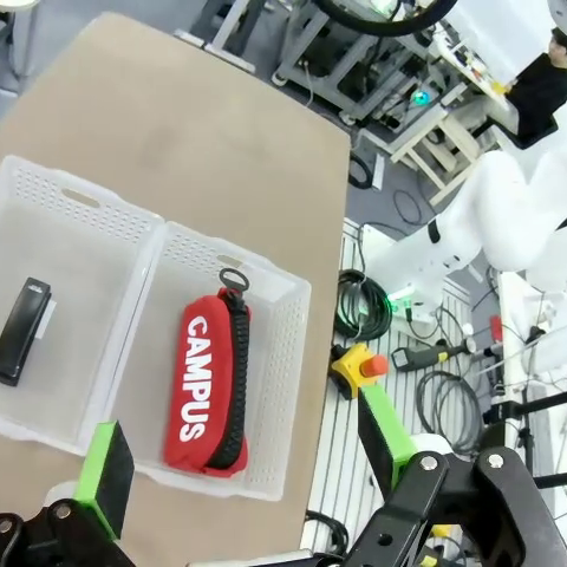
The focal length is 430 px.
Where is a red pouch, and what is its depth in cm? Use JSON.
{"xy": [207, 443], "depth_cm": 42.2}
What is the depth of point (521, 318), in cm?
98.9
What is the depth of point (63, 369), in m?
0.46
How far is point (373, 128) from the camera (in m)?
2.62
